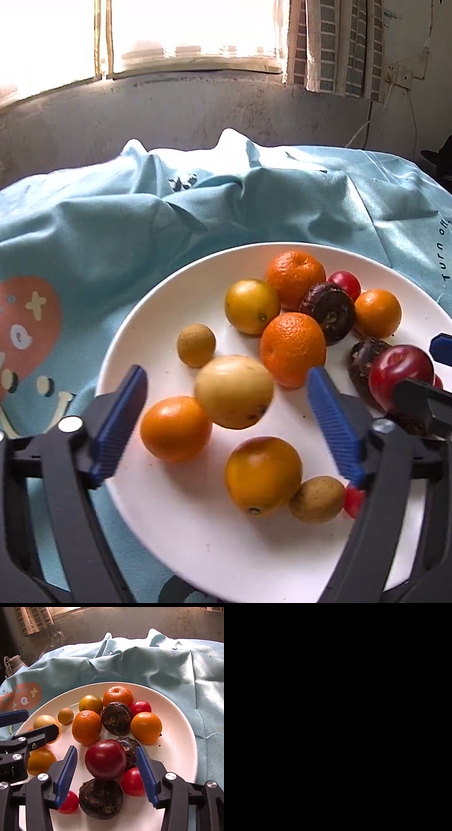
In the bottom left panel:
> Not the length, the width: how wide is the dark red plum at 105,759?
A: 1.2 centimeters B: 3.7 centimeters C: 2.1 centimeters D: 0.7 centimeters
B
